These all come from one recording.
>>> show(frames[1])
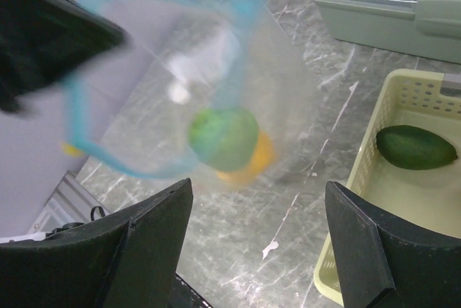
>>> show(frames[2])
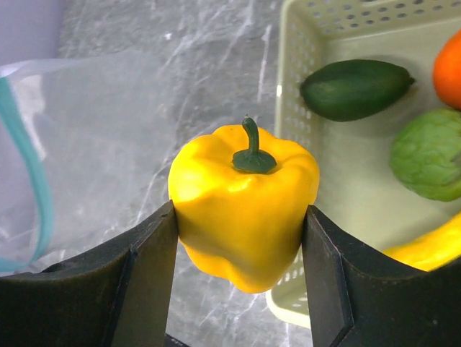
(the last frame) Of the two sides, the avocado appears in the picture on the right.
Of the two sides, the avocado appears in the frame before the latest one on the right.
